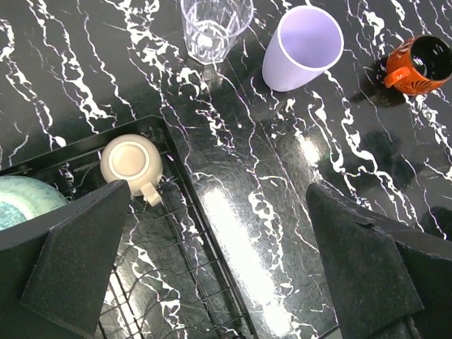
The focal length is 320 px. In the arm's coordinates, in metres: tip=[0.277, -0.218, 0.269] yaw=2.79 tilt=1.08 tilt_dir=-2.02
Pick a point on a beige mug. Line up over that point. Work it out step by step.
Beige mug: at (131, 159)
Going straight down, the gripper lands at: (183, 204)
Offset right in the picture ~ -0.059 m
Offset up in the picture ~ 0.041 m
Picture right, in the arm's axes = (cos(yaw), sin(yaw)) = (cos(2.79), sin(2.79)) = (-0.939, 0.344)
Picture up, in the arm's axes = (-sin(yaw), cos(yaw)) = (-0.344, -0.939)
Move = offset right * picture right + offset up * picture up = -0.059 * (-0.939, 0.344) + 0.041 * (-0.344, -0.939) = (0.041, -0.059) m
New position = tip + move = (0.277, -0.218) + (0.041, -0.059) = (0.318, -0.277) m
Length of the move = sqrt(0.041**2 + (-0.059)**2) = 0.072 m
Lined up before moving (within 0.02 m)? 0.072 >= 0.02, so no
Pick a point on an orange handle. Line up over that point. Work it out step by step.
Orange handle: at (402, 72)
Going straight down, the gripper lands at: (183, 204)
Offset right in the picture ~ 0.282 m
Offset up in the picture ~ 0.177 m
Picture right, in the arm's axes = (cos(yaw), sin(yaw)) = (cos(2.79), sin(2.79)) = (-0.939, 0.344)
Picture up, in the arm's axes = (-sin(yaw), cos(yaw)) = (-0.344, -0.939)
Move = offset right * picture right + offset up * picture up = 0.282 * (-0.939, 0.344) + 0.177 * (-0.344, -0.939) = (-0.326, -0.069) m
New position = tip + move = (0.277, -0.218) + (-0.326, -0.069) = (-0.049, -0.287) m
Length of the move = sqrt((-0.326)**2 + (-0.069)**2) = 0.333 m
Lined up before moving (within 0.02 m)? 0.333 >= 0.02, so no
